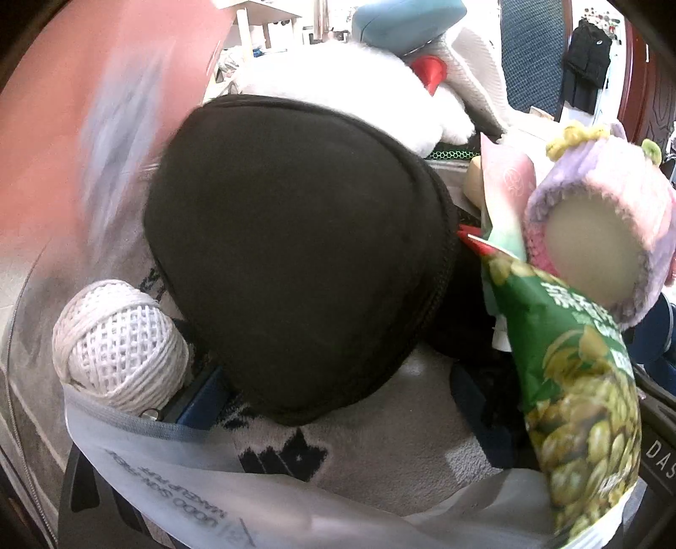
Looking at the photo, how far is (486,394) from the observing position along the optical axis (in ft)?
0.231

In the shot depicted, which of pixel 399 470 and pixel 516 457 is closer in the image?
pixel 516 457

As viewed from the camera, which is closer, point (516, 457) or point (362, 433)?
point (516, 457)

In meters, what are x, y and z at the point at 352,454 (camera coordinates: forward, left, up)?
(0.088, -0.006, -0.067)

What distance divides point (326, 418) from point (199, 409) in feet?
0.167

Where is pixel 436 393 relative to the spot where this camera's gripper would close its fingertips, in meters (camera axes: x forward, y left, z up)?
(-0.032, -0.042, -0.011)

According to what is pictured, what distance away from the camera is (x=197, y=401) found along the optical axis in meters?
0.074

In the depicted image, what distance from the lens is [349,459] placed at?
0.286ft

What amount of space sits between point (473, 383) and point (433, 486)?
0.046 metres

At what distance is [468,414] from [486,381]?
16mm

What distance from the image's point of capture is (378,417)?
0.316ft

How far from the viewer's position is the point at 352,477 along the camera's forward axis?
8.3cm

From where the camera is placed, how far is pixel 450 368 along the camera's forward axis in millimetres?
101

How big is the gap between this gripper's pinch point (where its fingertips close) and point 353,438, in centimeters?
4.7

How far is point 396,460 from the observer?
0.085m

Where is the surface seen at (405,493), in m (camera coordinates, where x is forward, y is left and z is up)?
(0.076, -0.027, -0.082)

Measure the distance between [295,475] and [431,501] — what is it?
56mm

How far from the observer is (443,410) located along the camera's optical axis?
0.094m

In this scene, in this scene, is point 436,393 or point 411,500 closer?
point 411,500

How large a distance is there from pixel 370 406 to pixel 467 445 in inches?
1.80

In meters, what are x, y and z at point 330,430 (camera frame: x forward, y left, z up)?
(0.095, 0.003, -0.059)

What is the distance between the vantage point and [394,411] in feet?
0.318

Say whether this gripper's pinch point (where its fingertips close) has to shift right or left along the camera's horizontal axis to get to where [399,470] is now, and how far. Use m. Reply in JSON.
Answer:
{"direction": "right", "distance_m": 0.025}
